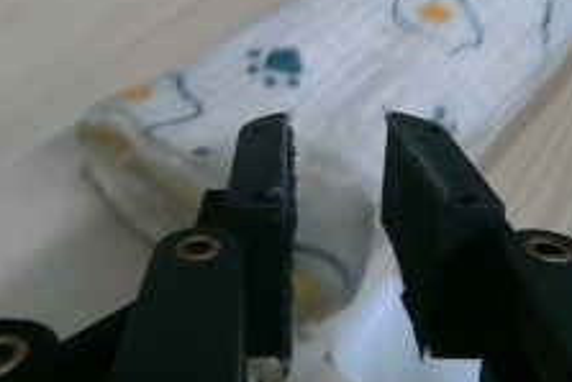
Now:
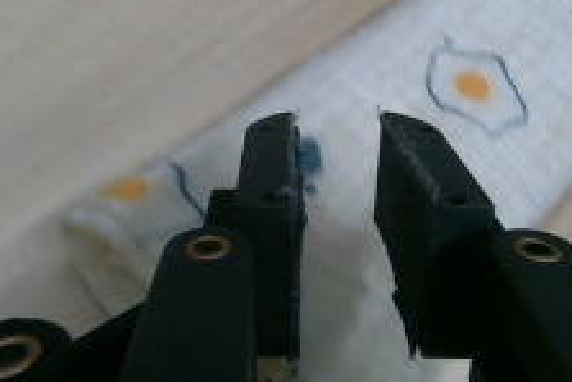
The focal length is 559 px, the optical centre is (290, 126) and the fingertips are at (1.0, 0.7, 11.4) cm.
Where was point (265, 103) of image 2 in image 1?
[252, 31]
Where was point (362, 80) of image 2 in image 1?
[336, 8]
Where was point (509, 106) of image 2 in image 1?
[465, 31]
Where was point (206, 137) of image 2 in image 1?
[202, 58]
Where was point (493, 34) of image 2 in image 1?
out of view
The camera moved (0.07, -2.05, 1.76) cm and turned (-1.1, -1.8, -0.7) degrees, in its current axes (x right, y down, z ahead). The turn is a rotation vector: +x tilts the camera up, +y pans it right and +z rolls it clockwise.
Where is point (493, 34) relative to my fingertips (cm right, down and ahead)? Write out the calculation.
Match in image 1: out of view, so can't triangulate
Depth: about 17.3 cm
Right of the camera = (x - centre x) * depth / focal length = (493 - 290) * 17.3 / 559 = 6.3 cm
Down from the camera = (y - centre y) * depth / focal length = (34 - 126) * 17.3 / 559 = -2.8 cm
From the fingertips = (right, down, depth) - fingertips = (6.3, -2.8, 17.3) - (1.0, 0.7, 11.4) = (5.3, -3.5, 5.9) cm
Between the fingers? no
